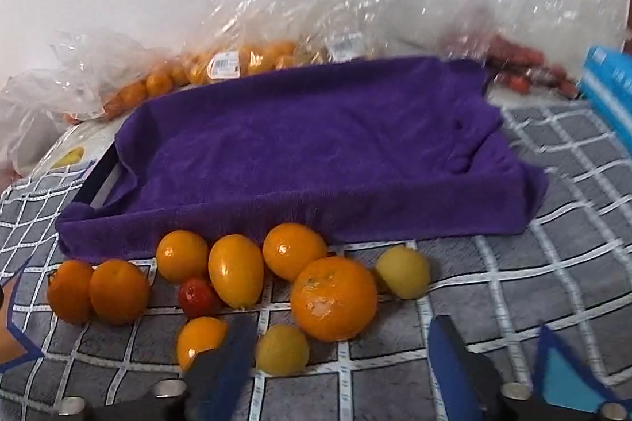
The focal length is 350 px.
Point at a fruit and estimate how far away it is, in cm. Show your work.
Location: (243, 281)
Opposite edges: (208, 272), (265, 272)
Size in the image = 265 - 208 = 57 px
True size ≈ 3.1 cm
Depth = focal length × true size / size in the image = 350 × 3.1 / 57 = 19.0 cm
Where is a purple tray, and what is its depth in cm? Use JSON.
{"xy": [311, 149], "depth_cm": 28.0}
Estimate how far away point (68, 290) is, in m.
0.17
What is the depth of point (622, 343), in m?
0.14
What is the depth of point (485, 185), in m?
0.19
